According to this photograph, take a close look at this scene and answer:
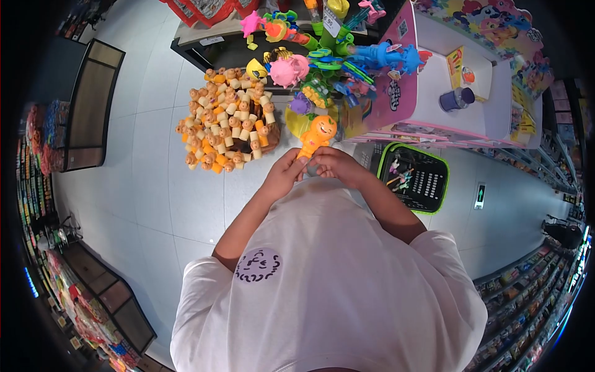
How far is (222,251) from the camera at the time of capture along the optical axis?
14.33 inches

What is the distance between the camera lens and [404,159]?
1291 mm

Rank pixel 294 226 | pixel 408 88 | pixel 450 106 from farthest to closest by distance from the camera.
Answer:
pixel 450 106, pixel 408 88, pixel 294 226

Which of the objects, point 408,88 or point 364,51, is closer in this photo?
point 364,51

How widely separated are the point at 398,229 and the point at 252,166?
1146mm

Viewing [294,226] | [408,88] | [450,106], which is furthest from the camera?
[450,106]

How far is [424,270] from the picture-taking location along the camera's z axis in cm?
20.2

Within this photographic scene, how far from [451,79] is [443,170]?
0.73 meters

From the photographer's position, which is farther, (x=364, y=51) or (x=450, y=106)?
(x=450, y=106)

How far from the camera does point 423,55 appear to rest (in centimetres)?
36.0

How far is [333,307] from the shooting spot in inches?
7.12

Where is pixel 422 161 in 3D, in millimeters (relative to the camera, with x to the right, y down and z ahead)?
(813, -155, 1166)

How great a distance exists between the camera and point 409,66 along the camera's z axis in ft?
0.88

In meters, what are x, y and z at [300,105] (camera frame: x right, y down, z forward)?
(-0.019, -0.228, 0.526)

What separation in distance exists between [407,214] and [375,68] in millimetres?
365

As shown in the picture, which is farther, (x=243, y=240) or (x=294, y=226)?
(x=243, y=240)

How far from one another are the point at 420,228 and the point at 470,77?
57.1cm

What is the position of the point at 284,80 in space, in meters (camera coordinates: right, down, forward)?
(-0.042, -0.191, 0.316)

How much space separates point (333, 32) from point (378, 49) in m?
0.10

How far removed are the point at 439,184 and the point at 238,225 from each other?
120.2 centimetres

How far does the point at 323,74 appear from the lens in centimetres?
46.4

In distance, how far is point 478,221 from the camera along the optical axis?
141.2 cm

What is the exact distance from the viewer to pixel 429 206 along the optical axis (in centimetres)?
105.1
